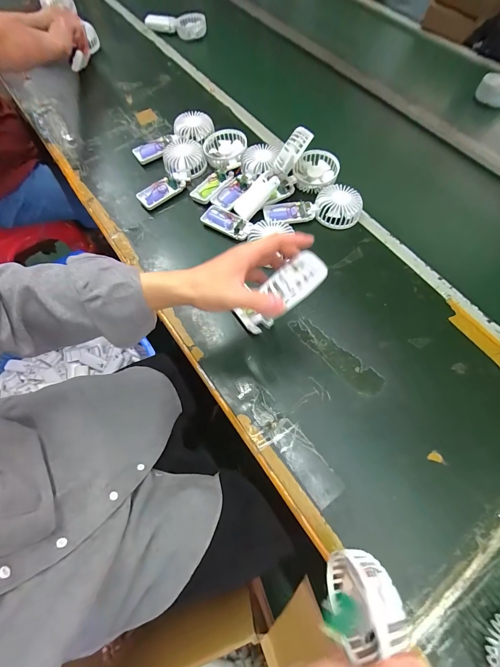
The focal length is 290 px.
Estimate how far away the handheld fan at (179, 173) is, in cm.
58.7
